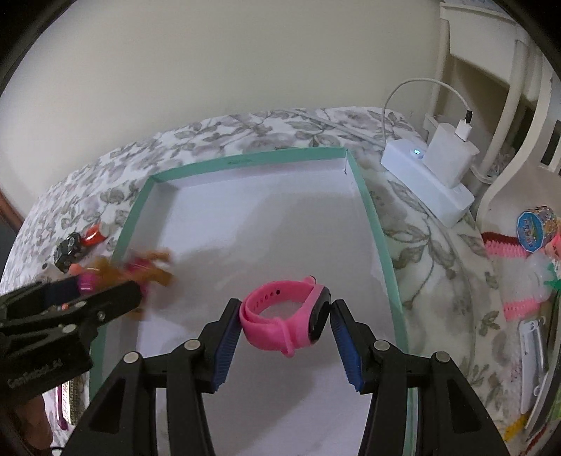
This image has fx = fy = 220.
> How far does the pink smartwatch at 267,330 lie from the point of view of this shot? Roughly is fine. Say it as you would aloud.
ten centimetres
> From the camera's point of view, which is nearer: the spot at pixel 281,347 or the white power strip at 428,175?
the spot at pixel 281,347
> From this vantage point, how far off is the spot at pixel 245,351? Roughly is fine. Say it as you would aloud.
fourteen centimetres
> Depth to the spot at pixel 186,212, please. Roughly is fine. Say it as you would aloud.
twenty-one centimetres
> What's the range from the camera to the spot at pixel 344,293? Roughly is fine. Say it as you would aloud.
fifteen centimetres
> From where this photo was taken, how far away is the spot at pixel 438,102? Roughly is fine. Say it as you would aloud.
twenty-eight centimetres
> How far are the pink smartwatch at 267,330 and the white power strip at 428,175 from each other? Roughly is fine. Say it as you would aloud.
twenty-one centimetres
